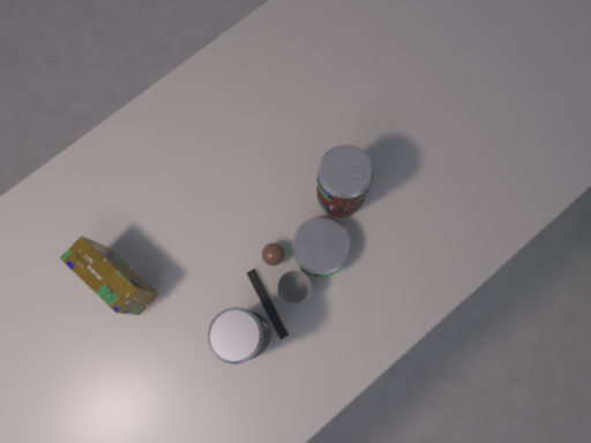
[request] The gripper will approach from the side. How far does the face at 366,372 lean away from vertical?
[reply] 90°.
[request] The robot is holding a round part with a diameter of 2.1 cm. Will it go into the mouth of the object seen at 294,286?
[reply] Yep.
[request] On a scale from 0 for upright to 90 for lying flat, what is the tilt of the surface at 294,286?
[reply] 89°.
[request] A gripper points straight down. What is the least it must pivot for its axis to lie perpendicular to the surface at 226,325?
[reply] 0°.
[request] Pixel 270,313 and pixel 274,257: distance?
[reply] 8.1 cm.
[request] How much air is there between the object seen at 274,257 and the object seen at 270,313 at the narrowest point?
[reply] 1.9 cm.
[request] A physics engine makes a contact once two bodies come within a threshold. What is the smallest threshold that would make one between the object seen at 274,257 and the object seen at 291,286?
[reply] 2.1 cm.
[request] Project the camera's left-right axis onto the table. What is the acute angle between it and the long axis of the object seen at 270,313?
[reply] 62°.
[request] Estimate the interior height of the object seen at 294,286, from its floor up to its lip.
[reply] 3.7 cm.
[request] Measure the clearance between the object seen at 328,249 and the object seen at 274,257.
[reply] 1.2 cm.
